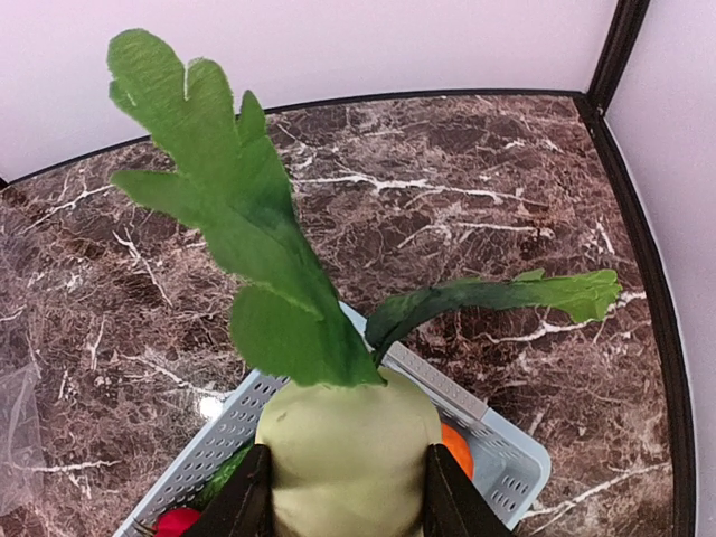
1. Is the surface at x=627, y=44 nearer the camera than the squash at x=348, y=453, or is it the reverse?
The squash at x=348, y=453.
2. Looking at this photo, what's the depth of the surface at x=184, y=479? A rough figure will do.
259 millimeters.
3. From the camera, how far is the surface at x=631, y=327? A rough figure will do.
307 millimeters.
